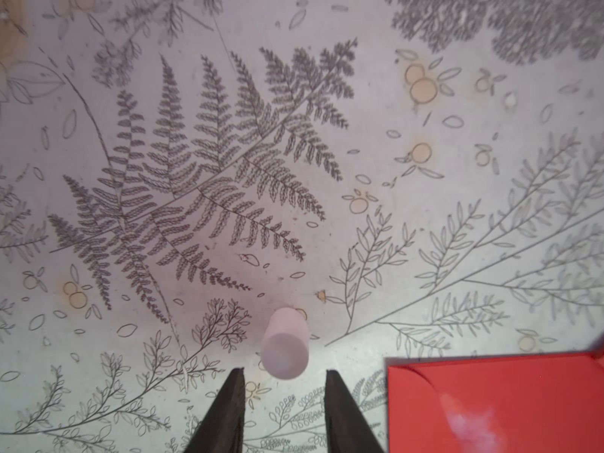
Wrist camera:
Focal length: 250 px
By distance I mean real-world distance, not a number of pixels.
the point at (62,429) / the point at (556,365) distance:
9.4 inches.
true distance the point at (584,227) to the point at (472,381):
3.1 inches.
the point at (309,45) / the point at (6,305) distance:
7.0 inches.
